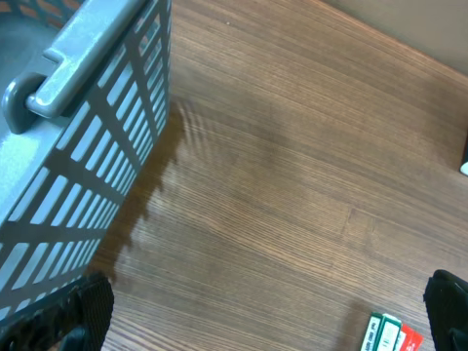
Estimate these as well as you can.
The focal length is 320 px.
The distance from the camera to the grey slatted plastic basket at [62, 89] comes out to 115 mm.
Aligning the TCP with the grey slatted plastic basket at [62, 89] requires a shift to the left.
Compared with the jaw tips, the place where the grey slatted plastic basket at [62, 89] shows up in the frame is higher.
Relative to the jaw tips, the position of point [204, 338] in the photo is lower.
